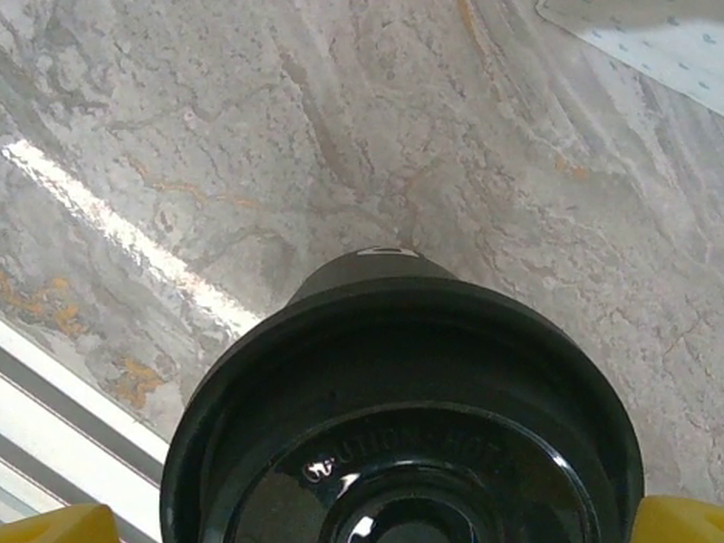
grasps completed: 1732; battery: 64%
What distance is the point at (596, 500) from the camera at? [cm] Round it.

I'd estimate 10 centimetres.

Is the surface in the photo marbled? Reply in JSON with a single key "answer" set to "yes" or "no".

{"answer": "yes"}

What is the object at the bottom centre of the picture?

A cup with a black lid

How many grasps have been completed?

1732 grasps have been completed.

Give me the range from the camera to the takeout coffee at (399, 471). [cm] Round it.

Estimated at 9 centimetres.

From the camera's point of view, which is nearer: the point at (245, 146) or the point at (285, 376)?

Should be the point at (285, 376).

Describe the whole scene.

A cup with a glossy black lid is seen from above, between two yellow gripper tips at the bottom corners. Behind it is a grey marbled surface with a bright streak of reflected light on the left. A pale patterned item pokes in at the top right, and white and grey strips run along the lower left.

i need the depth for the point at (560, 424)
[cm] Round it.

10 centimetres from the camera.

